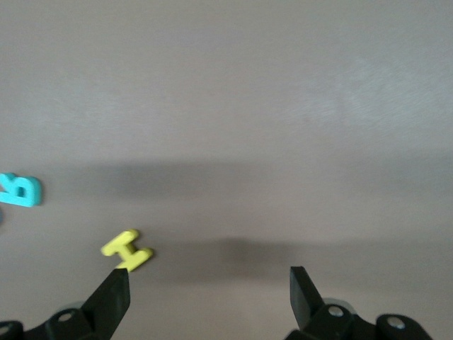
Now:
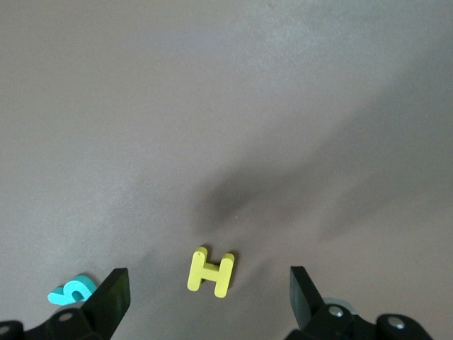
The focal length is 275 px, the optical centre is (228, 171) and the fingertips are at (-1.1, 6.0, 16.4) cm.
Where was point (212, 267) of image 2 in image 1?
[130, 249]
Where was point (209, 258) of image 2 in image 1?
[134, 241]
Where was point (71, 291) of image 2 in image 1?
[19, 185]
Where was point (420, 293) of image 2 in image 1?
out of view
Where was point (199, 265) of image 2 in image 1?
[122, 241]
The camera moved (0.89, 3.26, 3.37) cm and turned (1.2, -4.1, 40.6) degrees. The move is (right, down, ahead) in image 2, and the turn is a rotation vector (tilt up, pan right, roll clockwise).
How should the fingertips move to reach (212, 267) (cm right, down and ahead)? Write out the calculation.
Same point in image 1: (130, 249)
Lens distortion: small
Without the rotation = (130, 249) rotated by (-1.2, 4.1, -40.6) degrees = (225, 292)
Disparity in y = 292 - 267 = 25 px
Pixels from centre = 292 - 171 = 121 px
Depth = (focal length * move down - pixels from centre * move ahead) / disparity = (275 * 3.26 - 121 * 3.37) / 25 = (896.5 - 407.77) / 25 = 488.73 / 25 = 19.5 cm
Right of the camera = (x - centre x) * depth / focal length = (212 - 228) * 19.5 / 275 = -1.1 cm
Down from the camera = (y - centre y) * depth / focal length = (267 - 171) * 19.5 / 275 = 6.8 cm
From the fingertips = (right, down, depth) - fingertips = (-1.1, 6.8, 19.5) - (-1.1, 6.0, 16.4) = (0.0, 0.8, 3.1) cm
Would closing now pinch that exact spot? no
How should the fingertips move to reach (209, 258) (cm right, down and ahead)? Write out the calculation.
Same point in image 1: (134, 241)
Lens distortion: small
Without the rotation = (134, 241) rotated by (-1.2, 4.1, -40.6) degrees = (222, 283)
Disparity in y = 283 - 258 = 25 px
Pixels from centre = 283 - 171 = 112 px
Depth = (focal length * move down - pixels from centre * move ahead) / disparity = (275 * 3.26 - 112 * 3.37) / 25 = (896.5 - 377.44) / 25 = 519.06 / 25 = 20.8 cm
Right of the camera = (x - centre x) * depth / focal length = (209 - 228) * 20.8 / 275 = -1.4 cm
Down from the camera = (y - centre y) * depth / focal length = (258 - 171) * 20.8 / 275 = 6.6 cm
From the fingertips = (right, down, depth) - fingertips = (-1.4, 6.6, 20.8) - (-1.1, 6.0, 16.4) = (-0.3, 0.6, 4.4) cm
Would closing now pinch that exact spot? no
